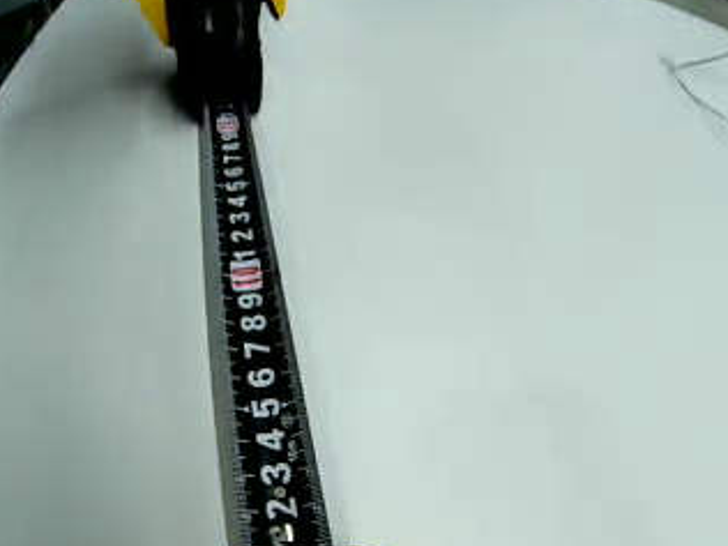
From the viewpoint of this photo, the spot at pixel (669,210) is 22.1 centimeters away.
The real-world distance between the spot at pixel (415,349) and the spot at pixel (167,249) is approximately 10.2 centimeters.
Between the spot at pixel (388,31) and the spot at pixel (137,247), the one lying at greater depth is the spot at pixel (388,31).
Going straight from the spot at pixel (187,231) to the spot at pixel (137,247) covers 2.2 centimeters.
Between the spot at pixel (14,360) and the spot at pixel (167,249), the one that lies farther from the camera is the spot at pixel (167,249).
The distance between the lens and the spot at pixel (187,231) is 18.6 centimeters.
